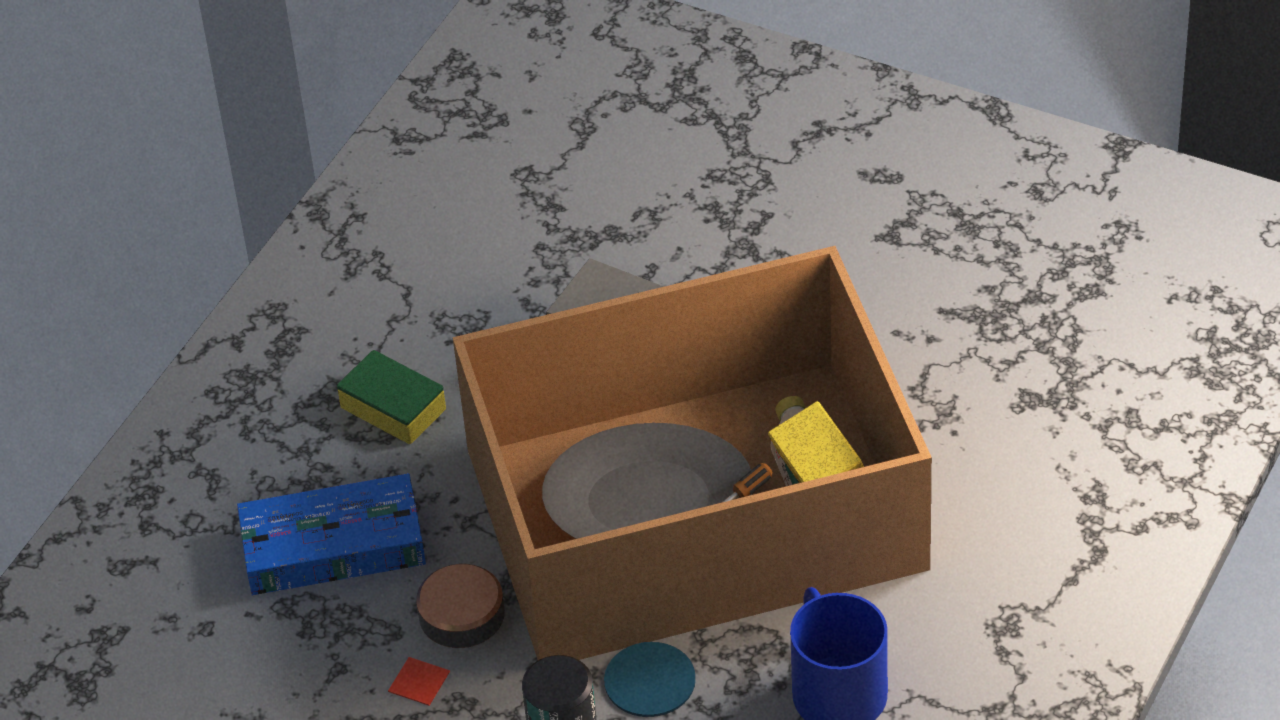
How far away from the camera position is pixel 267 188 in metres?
4.54

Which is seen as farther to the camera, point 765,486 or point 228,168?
point 228,168

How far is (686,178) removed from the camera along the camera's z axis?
12.746 ft

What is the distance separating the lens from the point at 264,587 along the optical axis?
350.8cm

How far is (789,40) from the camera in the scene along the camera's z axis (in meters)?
4.03

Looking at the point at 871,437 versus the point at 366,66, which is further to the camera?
the point at 366,66

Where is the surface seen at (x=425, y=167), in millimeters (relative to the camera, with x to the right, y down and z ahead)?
(-239, -214, 3919)

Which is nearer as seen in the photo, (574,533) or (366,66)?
(574,533)

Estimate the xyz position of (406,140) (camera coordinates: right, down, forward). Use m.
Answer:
(-0.262, -0.246, 3.950)

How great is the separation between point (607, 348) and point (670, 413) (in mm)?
122

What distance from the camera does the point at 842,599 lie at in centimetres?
335.4

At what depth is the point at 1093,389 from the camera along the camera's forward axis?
364.2 cm

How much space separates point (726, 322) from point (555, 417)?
0.20 meters

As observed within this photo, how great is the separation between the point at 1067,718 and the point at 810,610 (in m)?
0.27

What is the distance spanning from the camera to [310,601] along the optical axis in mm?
3505

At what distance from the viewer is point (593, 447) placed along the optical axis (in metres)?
3.58

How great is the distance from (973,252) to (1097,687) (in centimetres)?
59.5
